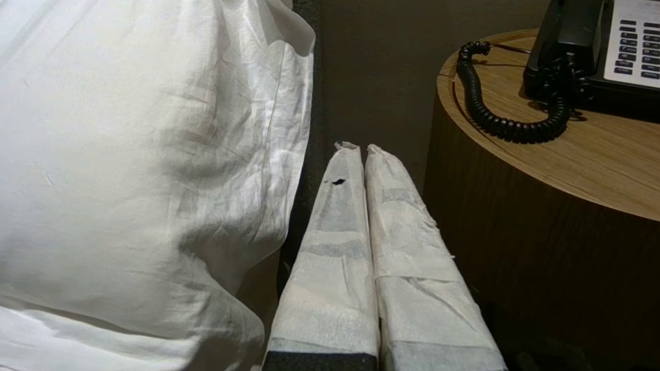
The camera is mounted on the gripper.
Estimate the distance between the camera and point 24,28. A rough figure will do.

13 in.

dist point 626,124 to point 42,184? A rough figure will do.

18 in.

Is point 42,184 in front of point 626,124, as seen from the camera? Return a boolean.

True

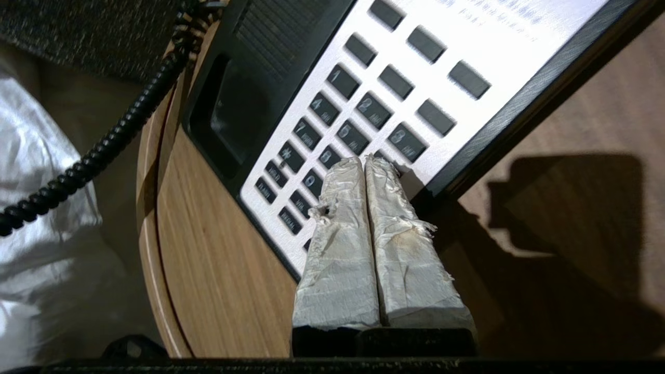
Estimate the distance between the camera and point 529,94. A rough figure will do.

4 in.

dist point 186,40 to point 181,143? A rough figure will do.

3 in.

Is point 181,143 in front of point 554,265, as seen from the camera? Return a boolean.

False

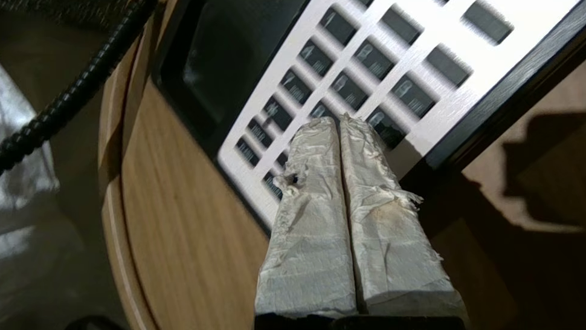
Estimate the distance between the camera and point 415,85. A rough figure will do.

5 in.

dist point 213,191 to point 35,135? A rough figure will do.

5 in.

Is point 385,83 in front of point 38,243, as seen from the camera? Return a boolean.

True

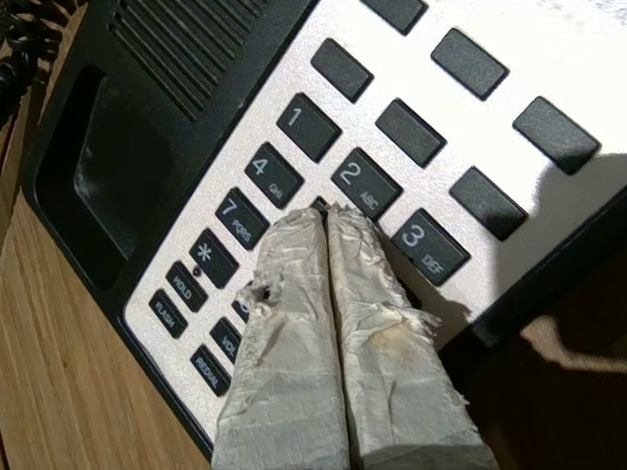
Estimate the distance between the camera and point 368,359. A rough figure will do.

3 in.

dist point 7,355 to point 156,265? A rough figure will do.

6 in.

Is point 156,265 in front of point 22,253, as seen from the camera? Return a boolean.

True

